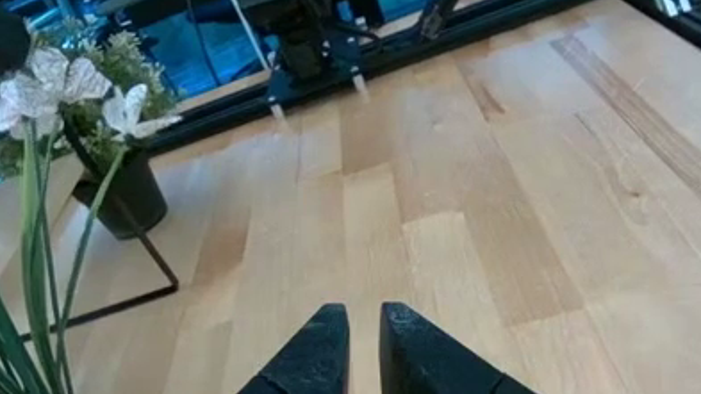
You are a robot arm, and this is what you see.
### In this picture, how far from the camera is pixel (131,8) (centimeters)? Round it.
99

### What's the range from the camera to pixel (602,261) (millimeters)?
370

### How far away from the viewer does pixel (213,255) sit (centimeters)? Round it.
53

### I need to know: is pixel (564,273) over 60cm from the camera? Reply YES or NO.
NO

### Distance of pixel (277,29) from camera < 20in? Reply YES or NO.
NO

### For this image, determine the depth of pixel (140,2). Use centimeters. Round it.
98

